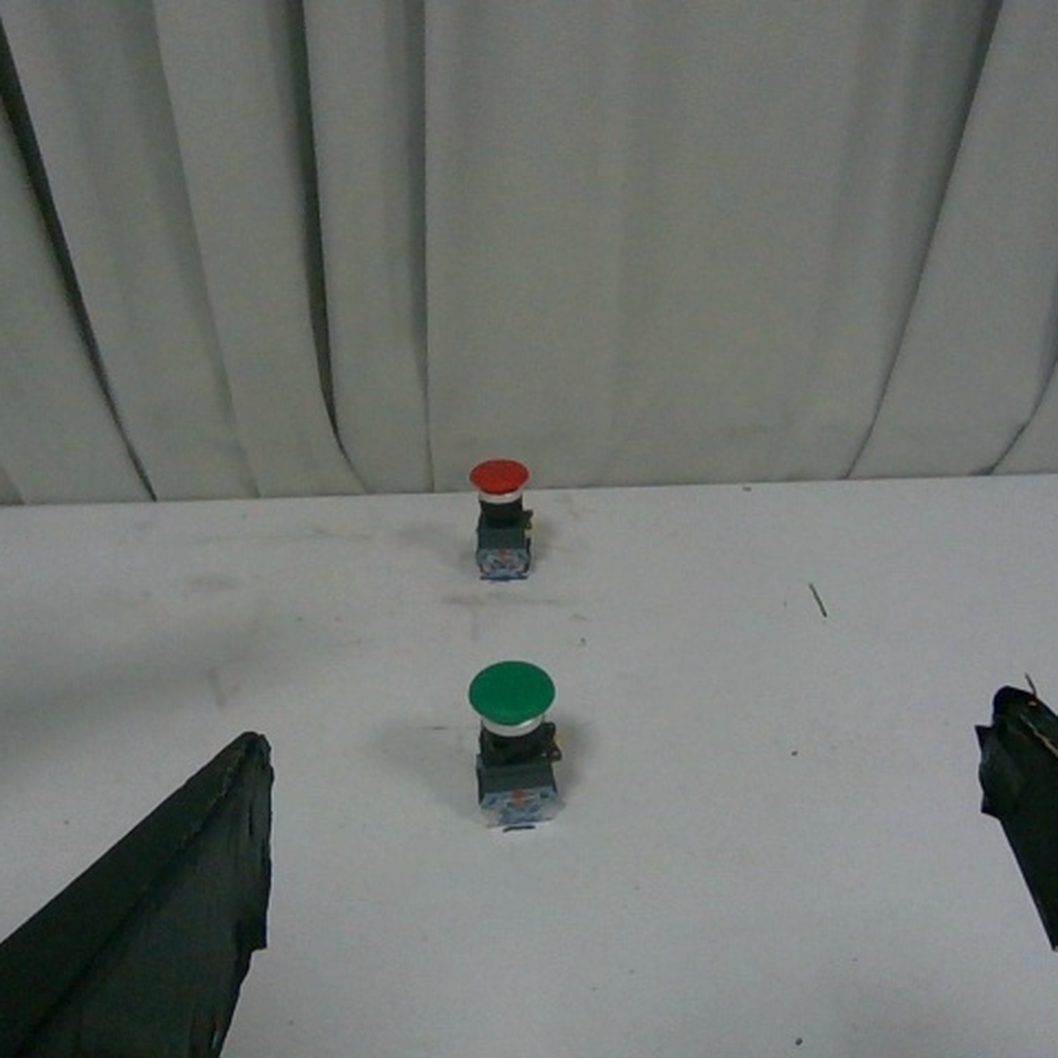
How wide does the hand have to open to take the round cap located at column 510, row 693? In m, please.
approx. 0.037 m

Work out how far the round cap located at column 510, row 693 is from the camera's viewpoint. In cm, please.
approx. 38.8 cm

